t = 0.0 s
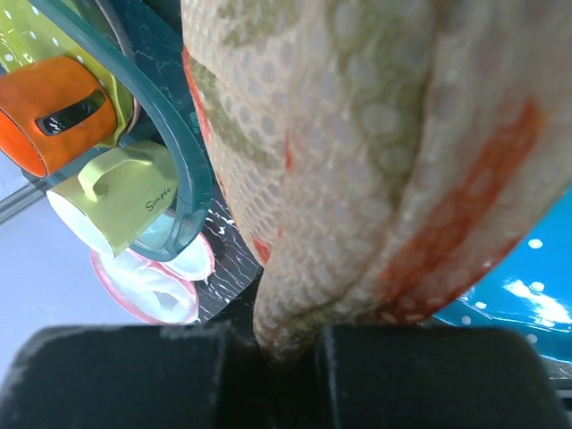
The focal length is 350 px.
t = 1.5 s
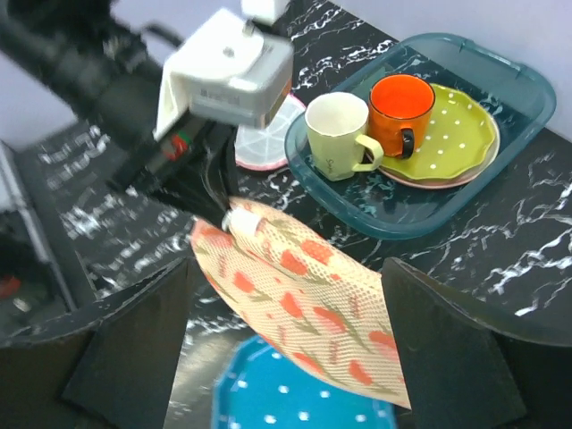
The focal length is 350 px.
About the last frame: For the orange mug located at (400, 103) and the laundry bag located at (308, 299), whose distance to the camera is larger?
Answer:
The orange mug is further.
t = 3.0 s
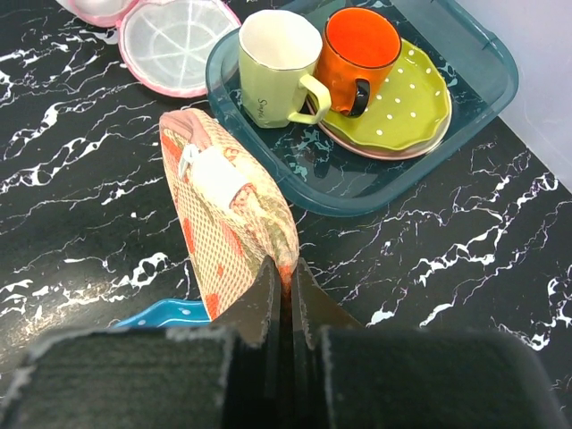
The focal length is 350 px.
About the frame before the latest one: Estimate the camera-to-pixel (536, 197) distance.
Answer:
I'd say 19.4 inches.
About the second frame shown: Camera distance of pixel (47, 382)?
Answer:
2.4 inches or so.
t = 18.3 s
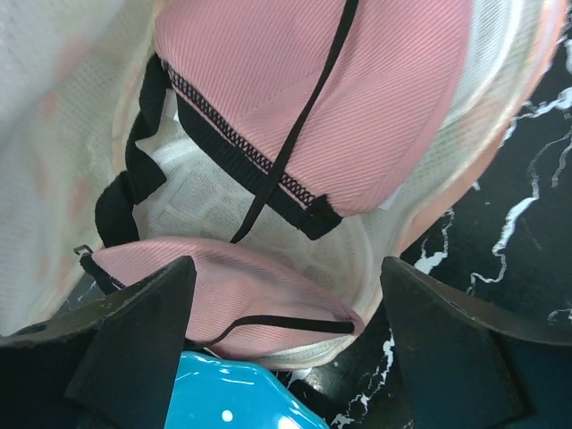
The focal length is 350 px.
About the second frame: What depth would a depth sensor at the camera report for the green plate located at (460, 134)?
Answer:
Looks like 21.1 inches.
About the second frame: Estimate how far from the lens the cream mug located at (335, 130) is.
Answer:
17.7 inches or so.
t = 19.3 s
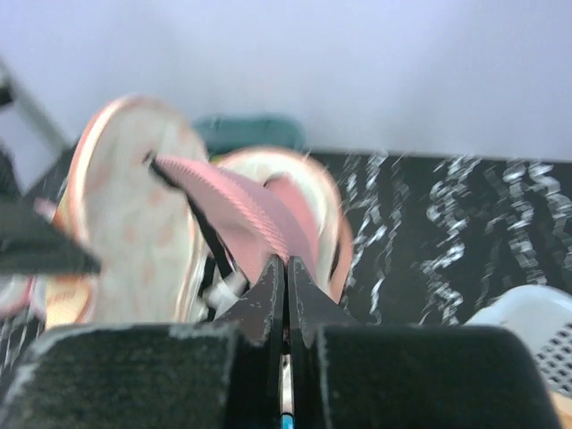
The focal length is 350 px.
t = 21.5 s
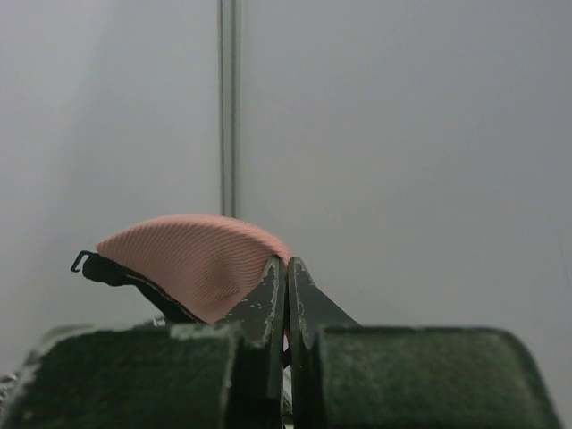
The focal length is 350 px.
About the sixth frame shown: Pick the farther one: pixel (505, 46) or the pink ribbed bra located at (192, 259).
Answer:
Pixel (505, 46) is further away.
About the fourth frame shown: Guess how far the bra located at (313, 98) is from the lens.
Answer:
The depth is 5.6 inches.
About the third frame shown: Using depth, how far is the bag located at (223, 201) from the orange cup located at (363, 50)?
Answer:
approx 12.5 inches
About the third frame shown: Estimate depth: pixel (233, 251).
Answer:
Depth: 6.7 inches.
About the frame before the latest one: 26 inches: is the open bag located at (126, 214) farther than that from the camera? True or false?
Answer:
false
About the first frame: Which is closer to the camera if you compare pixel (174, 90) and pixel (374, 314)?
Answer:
The closer one is pixel (374, 314).
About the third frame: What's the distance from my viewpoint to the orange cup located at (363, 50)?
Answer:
It's about 15.0 inches away.
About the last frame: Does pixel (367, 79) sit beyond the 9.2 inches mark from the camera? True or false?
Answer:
true
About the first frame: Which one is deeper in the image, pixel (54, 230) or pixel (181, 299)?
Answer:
Pixel (54, 230) is the more distant one.
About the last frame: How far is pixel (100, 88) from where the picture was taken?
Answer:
Depth: 20.4 inches.
